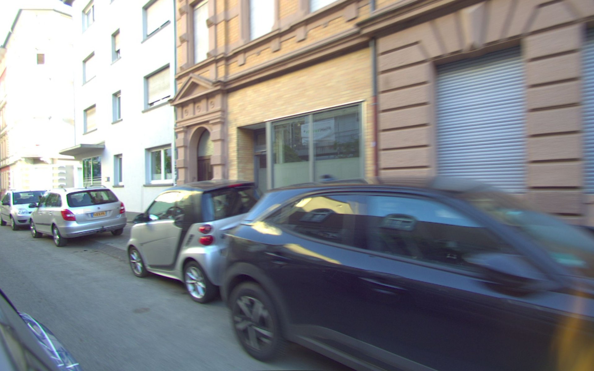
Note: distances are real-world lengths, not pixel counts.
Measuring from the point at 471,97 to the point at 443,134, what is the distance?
673 millimetres

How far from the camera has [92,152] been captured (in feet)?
54.3

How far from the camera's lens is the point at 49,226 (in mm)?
8450

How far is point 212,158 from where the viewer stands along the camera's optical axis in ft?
31.7

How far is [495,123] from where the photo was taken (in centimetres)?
461

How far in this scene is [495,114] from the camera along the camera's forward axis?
4.61 m

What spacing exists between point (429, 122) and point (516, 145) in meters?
1.22

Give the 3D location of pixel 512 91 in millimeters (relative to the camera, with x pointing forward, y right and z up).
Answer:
(4461, 3174, 1313)

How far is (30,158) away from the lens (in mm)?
26933

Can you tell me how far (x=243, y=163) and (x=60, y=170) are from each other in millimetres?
27422

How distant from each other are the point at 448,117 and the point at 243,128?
530 centimetres

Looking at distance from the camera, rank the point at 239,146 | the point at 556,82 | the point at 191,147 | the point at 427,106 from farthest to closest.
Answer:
the point at 191,147 > the point at 239,146 > the point at 427,106 > the point at 556,82

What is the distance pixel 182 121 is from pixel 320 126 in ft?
17.0

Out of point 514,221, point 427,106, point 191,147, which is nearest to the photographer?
point 514,221

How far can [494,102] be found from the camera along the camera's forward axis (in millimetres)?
4615

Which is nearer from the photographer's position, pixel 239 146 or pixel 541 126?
pixel 541 126

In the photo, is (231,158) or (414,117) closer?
(414,117)

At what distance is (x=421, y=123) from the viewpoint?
502cm

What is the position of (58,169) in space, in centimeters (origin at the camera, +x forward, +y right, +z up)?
(2769, -2102, 131)

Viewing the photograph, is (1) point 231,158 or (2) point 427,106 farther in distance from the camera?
(1) point 231,158

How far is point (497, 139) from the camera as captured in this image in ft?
15.1

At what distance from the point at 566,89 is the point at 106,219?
9.77m

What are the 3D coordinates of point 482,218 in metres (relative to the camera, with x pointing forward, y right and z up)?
(1.72, 1.06, -0.18)
